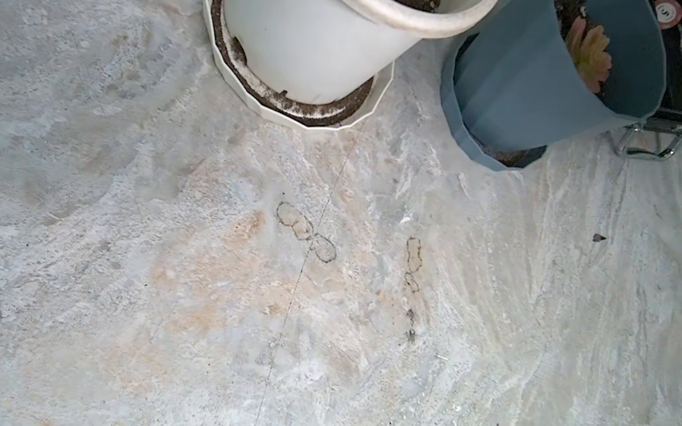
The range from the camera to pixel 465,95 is 16.5 in.
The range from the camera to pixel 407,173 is 15.7 in.
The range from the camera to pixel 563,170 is 19.9 in.
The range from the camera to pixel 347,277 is 13.8 in.
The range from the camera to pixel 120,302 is 10.6 in.
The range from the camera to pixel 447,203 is 16.4 in.
